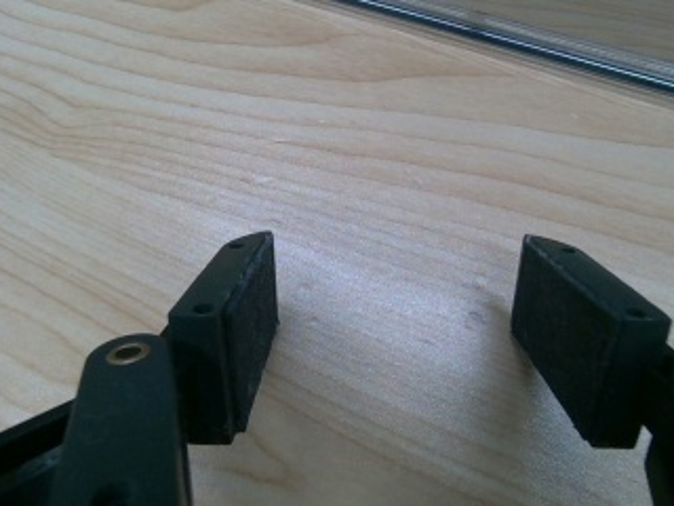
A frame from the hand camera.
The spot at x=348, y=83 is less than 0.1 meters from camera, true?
No.

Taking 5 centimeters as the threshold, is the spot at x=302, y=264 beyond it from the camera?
Yes.

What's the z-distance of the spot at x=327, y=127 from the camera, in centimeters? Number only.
13.6

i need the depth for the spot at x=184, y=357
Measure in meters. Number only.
0.067

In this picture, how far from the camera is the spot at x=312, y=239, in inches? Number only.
4.6

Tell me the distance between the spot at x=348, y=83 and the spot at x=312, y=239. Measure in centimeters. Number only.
5.8

